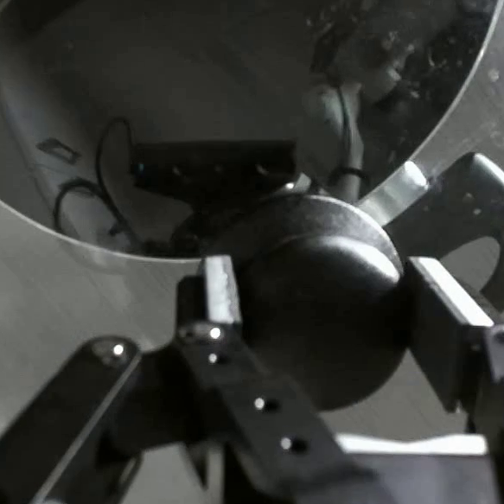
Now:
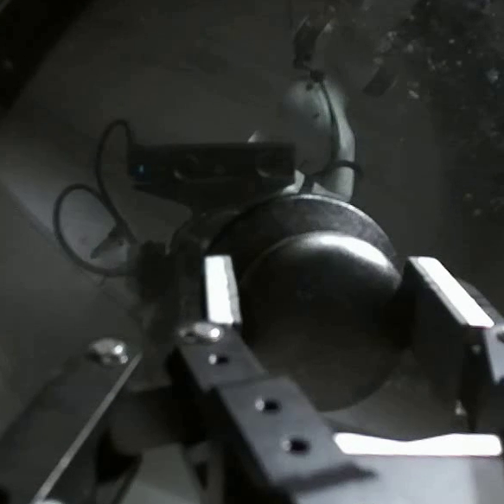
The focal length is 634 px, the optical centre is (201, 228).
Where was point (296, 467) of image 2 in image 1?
on the gripper
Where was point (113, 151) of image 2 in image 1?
moved
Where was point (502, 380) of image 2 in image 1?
on the gripper
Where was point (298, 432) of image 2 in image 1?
on the gripper
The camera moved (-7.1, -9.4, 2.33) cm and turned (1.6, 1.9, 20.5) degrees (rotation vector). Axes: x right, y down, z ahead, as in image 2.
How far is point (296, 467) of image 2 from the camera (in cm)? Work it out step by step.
In image 1: it moves with the camera, so can't triangulate
Depth ≈ 8.4 cm
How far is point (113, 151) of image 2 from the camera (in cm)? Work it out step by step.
In image 1: it moved, so can't triangulate
Depth ≈ 20.2 cm
